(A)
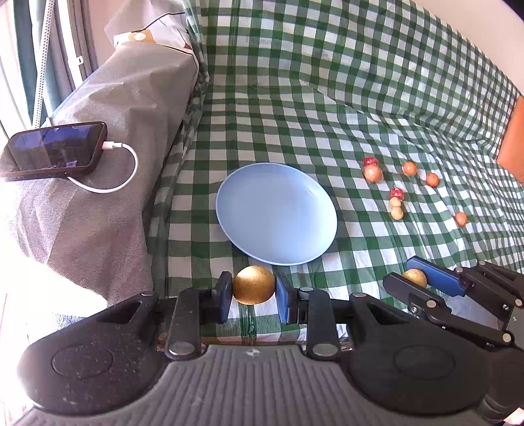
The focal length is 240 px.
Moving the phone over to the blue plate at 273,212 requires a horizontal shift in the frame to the right.
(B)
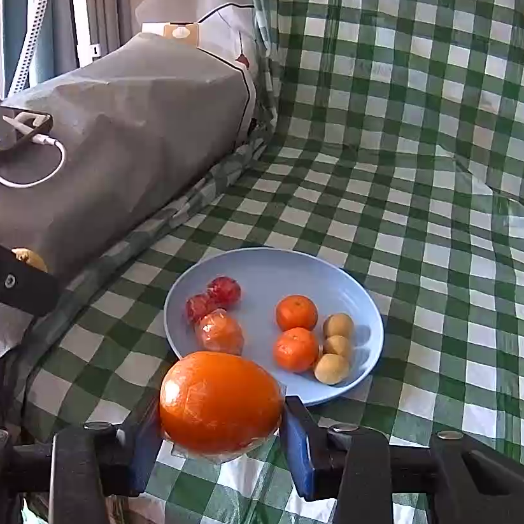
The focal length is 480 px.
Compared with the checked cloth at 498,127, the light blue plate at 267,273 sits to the left in the photo.
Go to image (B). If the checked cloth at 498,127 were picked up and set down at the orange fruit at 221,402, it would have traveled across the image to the left.
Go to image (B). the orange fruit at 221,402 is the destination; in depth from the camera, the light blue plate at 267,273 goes closer
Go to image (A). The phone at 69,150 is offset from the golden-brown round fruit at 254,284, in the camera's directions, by 19.8 cm to the left, 10.9 cm up and 6.9 cm forward.
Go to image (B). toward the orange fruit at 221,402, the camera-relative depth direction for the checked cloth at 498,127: closer
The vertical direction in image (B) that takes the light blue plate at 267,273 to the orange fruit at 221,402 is down.
